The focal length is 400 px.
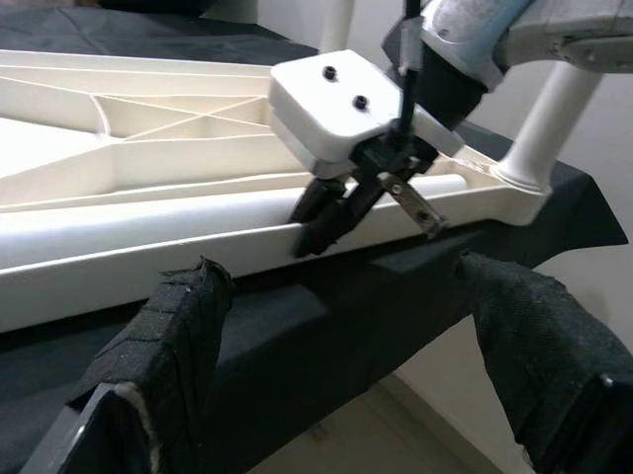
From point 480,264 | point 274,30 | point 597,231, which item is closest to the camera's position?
point 480,264

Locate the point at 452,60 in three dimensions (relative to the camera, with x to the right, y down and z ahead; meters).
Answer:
(0.067, -0.090, 0.203)

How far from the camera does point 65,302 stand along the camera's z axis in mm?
181

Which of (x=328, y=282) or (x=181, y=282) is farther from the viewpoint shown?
(x=328, y=282)

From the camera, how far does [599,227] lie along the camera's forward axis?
1.658ft

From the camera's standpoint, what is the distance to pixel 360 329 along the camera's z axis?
10.56 inches

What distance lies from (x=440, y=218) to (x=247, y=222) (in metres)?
0.110

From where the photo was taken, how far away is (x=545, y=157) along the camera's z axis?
1.255ft

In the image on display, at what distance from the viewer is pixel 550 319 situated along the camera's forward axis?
2.77 inches

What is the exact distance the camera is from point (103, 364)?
62 millimetres

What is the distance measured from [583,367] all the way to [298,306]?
181mm

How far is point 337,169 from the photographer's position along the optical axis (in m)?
0.194

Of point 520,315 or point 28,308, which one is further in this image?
point 28,308

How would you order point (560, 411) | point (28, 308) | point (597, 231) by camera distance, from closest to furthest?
1. point (560, 411)
2. point (28, 308)
3. point (597, 231)

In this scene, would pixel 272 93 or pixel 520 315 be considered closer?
pixel 520 315

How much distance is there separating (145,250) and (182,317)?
125 millimetres

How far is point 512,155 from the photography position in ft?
1.277

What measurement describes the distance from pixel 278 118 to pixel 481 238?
0.232 m

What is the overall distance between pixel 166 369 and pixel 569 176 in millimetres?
545

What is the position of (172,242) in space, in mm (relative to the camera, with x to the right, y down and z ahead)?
(-71, 2, 192)

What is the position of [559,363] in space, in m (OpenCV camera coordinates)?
(0.039, 0.021, 0.066)

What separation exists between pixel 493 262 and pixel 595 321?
0.095 feet

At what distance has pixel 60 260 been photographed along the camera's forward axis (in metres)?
0.170
